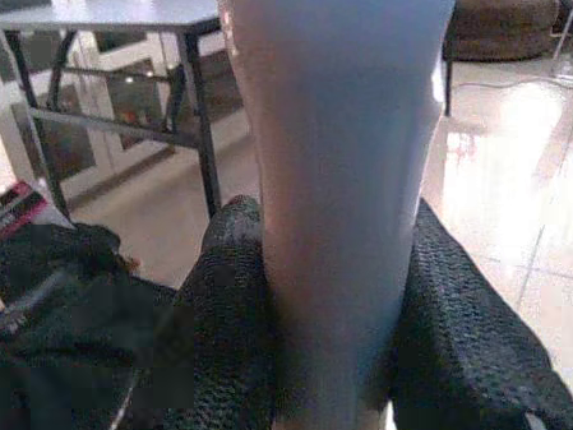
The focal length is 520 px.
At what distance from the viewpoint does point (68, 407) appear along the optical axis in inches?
21.86

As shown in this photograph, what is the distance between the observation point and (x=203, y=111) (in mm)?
840

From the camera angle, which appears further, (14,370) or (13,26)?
(13,26)

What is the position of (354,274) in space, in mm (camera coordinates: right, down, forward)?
(8, 7, 62)

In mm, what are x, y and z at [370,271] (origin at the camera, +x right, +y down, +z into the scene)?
(10, 7, 62)

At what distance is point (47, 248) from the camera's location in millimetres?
906

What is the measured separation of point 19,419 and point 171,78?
57.5 cm

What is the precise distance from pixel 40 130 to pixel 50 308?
45.3 centimetres

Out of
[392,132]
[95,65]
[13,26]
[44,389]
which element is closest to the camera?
[392,132]

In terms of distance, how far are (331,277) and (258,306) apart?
0.037 feet

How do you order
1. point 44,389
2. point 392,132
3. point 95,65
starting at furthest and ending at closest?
point 95,65 → point 44,389 → point 392,132

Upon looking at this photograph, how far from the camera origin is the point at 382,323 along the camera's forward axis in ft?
0.22

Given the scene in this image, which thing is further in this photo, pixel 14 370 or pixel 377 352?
pixel 14 370

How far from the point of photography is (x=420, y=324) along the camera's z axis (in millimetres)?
68

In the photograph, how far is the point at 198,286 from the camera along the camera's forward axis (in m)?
0.07

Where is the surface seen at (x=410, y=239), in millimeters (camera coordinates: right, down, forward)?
(16, 3, 65)

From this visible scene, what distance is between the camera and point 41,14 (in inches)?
39.39

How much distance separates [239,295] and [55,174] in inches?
47.87

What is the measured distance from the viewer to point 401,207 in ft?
0.20

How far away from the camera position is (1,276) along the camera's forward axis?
928 mm

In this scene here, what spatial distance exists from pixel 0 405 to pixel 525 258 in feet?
3.27

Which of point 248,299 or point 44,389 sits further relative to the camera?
point 44,389
